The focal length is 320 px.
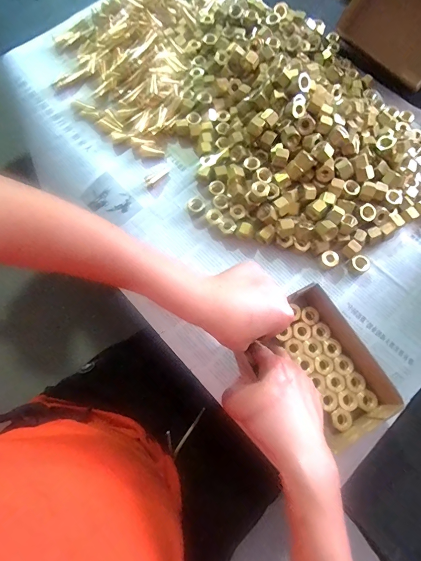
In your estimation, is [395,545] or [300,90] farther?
[300,90]

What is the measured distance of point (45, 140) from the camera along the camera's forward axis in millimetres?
507

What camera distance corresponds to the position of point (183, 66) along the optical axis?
51.2 centimetres

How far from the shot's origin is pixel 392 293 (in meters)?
0.418

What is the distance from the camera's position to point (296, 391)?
0.295 meters

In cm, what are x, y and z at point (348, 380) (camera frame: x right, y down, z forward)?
(15.9, 11.5, 37.3)

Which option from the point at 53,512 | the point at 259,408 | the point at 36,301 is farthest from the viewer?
the point at 36,301

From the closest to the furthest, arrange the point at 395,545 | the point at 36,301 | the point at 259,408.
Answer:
1. the point at 259,408
2. the point at 395,545
3. the point at 36,301

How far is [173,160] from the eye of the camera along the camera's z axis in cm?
47.9

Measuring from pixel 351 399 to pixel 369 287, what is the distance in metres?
0.145

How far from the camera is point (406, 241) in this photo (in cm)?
44.6

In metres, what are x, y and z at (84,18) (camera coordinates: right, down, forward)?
(-0.217, -0.452, 0.558)

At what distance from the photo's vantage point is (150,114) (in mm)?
484

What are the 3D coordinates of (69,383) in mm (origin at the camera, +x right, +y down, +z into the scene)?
(-228, 167, 527)

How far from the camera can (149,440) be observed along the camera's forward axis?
18.64 inches

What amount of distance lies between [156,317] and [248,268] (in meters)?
0.160

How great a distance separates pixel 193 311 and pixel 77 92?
45.1 cm

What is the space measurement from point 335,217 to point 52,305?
947 millimetres

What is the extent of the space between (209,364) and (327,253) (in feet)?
0.683

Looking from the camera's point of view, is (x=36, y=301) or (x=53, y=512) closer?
(x=53, y=512)

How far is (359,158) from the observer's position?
42.0cm

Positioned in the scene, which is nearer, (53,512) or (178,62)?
(53,512)

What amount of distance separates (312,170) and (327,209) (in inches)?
2.26
